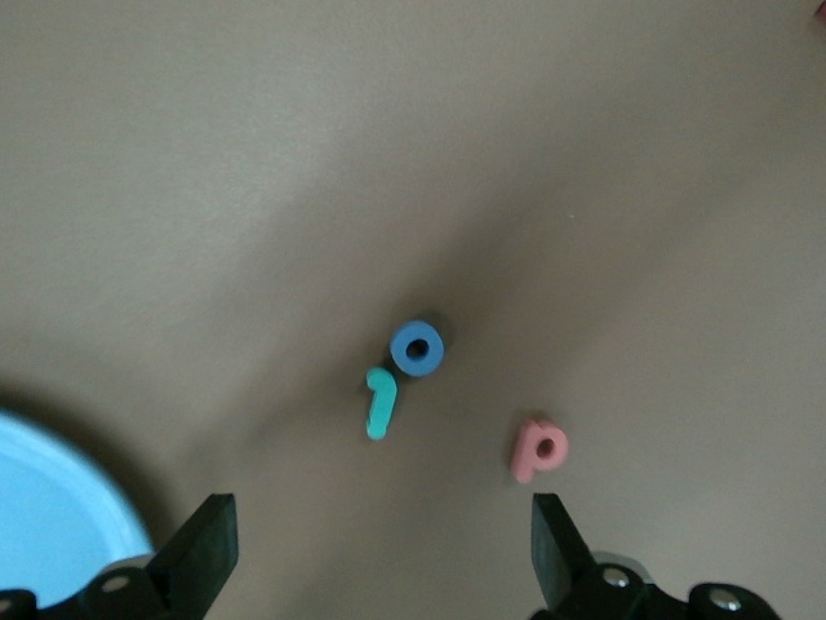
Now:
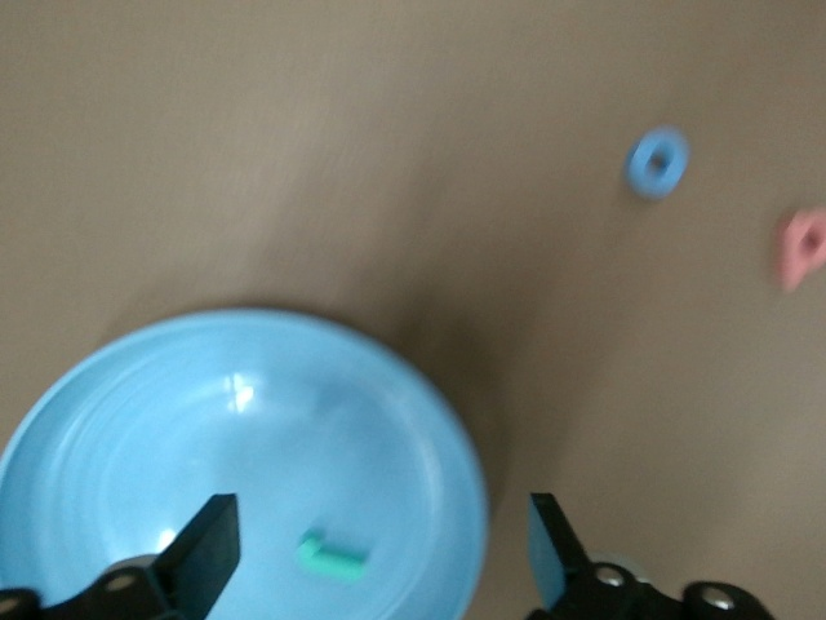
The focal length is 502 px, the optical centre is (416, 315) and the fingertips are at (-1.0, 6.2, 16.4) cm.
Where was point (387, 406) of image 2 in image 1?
[87, 507]
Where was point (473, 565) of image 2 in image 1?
out of view
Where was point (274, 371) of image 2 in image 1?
out of view
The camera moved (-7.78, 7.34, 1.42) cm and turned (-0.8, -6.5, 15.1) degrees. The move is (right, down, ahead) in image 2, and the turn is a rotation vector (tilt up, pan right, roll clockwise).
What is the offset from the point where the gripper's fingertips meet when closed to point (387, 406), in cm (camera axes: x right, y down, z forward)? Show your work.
Match in image 1: (87, 507)
Lens distortion: small
Without the rotation = (87, 507) rotated by (0.8, 6.5, -15.1) degrees = (219, 555)
Parallax in x = 219 - 387 = -168 px
Pixels from centre = 219 - 416 = -197 px
Depth = (focal length * move right - pixels from centre * move ahead) / parallax = (502 * (-7.78) - (-197) * 1.42) / (-168) = (-3905.56 - (-279.74)) / (-168) = -3625.82 / (-168) = 21.6 cm
Right of the camera = (x - centre x) * depth / focal length = (387 - 416) * 21.6 / 502 = -1.2 cm
Down from the camera = (y - centre y) * depth / focal length = (406 - 315) * 21.6 / 502 = 3.9 cm
Offset = (right, down, depth) - fingertips = (-1.2, 3.9, 21.6) - (-1.0, 6.2, 16.4) = (-0.2, -2.3, 5.2) cm
Is that point where the fingertips would close? no
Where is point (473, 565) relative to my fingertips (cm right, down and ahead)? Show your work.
Match in image 1: out of view, so can't triangulate
Depth ≈ 22.2 cm
Right of the camera = (x - centre x) * depth / focal length = (473 - 416) * 22.2 / 502 = 2.5 cm
Down from the camera = (y - centre y) * depth / focal length = (565 - 315) * 22.2 / 502 = 11.1 cm
Offset = (right, down, depth) - fingertips = (2.5, 11.1, 22.2) - (-1.0, 6.2, 16.4) = (3.5, 4.9, 5.8) cm
Is that point where the fingertips would close? no
